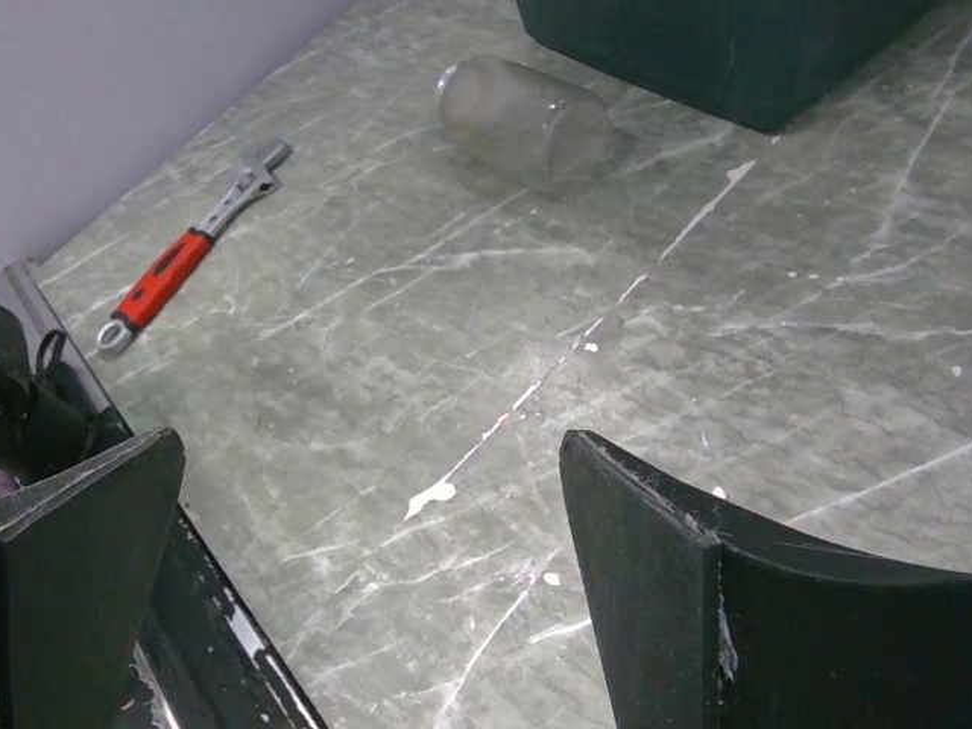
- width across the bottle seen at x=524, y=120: 3 inches.
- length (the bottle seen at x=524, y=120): 6 inches.
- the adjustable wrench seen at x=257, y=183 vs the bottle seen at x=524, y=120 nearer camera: The bottle.
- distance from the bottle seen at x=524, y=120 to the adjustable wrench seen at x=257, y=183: 10 inches.
